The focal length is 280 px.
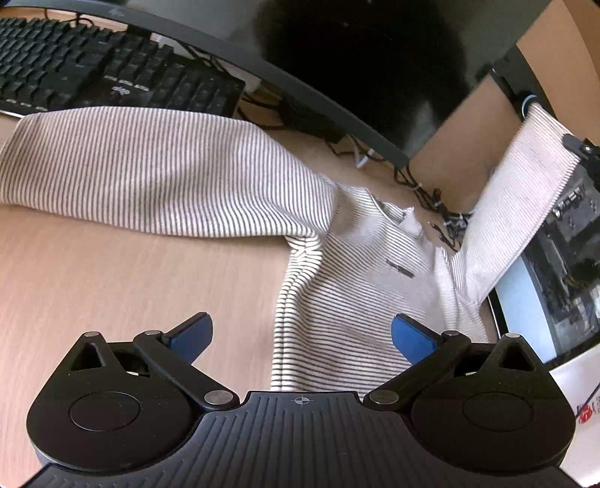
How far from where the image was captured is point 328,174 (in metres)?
0.371

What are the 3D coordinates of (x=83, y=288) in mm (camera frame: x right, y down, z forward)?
(-130, 23, 135)

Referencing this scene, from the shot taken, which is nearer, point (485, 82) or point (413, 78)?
point (413, 78)

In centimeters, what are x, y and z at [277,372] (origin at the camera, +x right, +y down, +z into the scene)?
(-1.4, 8.1, 17.8)

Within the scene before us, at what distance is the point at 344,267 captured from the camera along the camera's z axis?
265 millimetres

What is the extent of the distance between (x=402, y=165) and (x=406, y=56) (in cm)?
11.9

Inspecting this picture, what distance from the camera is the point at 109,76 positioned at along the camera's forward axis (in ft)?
0.590

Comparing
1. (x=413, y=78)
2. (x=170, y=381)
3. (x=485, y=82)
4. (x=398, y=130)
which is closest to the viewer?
(x=170, y=381)

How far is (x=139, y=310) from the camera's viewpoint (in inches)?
5.98

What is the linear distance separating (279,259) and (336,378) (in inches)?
4.23

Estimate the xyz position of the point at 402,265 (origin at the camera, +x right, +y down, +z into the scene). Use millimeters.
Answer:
(130, 19, 336)

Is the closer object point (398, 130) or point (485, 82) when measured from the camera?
point (398, 130)

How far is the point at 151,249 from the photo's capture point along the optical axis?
0.178m

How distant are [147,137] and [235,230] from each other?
101 mm

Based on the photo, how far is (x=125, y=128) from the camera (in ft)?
0.561

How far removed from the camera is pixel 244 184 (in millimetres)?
231

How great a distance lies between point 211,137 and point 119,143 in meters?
0.075

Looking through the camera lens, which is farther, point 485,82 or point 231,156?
point 485,82

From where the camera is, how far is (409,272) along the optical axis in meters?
0.342

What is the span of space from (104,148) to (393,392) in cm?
22.4

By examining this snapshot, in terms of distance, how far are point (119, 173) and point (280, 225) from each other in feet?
0.424

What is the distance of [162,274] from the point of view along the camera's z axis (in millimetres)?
174

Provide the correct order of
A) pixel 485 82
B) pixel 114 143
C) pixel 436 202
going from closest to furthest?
pixel 114 143 → pixel 485 82 → pixel 436 202
